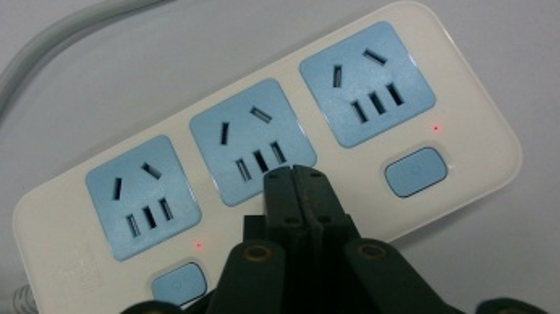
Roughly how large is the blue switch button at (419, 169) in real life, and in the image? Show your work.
True size ≈ 1.9 cm
Edges: (389, 185), (442, 158)
Apparent size = √((442 - 389)² + (185 - 158)²) = 59 px
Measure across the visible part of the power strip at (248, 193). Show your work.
True size ≈ 16.5 cm
Edges: (37, 299), (477, 79)
Apparent size = √((477 - 37)² + (299 - 79)²) = 492 px
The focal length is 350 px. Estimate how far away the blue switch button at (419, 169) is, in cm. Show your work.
Depth = focal length × true size / apparent size = 350 × 1.9 / 59 = 11.3 cm
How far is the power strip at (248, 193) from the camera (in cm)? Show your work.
Depth = focal length × true size / apparent size = 350 × 16.5 / 492 = 11.7 cm
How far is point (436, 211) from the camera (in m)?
0.11
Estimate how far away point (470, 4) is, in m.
0.15
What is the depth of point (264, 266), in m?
0.07
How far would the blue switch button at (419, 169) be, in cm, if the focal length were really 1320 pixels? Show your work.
Depth = focal length × true size / apparent size = 1320 × 1.9 / 59 = 42.5 cm
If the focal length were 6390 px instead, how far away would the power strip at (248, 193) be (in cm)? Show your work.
Depth = focal length × true size / apparent size = 6390 × 16.5 / 492 = 214.3 cm
